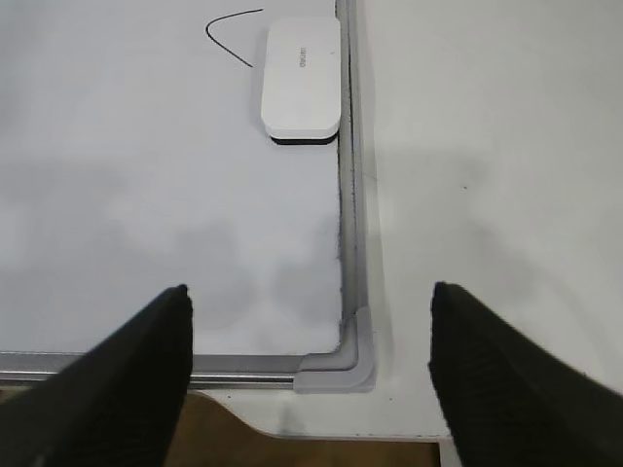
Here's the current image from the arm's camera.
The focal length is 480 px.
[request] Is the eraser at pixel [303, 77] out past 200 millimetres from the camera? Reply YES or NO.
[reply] YES
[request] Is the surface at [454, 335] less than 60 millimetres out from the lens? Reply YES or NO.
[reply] NO
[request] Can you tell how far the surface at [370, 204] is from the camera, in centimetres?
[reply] 35.8 centimetres
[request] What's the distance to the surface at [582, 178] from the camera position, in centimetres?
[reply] 36.6 centimetres
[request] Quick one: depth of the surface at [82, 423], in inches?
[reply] 2.6 inches
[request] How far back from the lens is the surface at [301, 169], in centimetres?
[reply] 36.8 centimetres
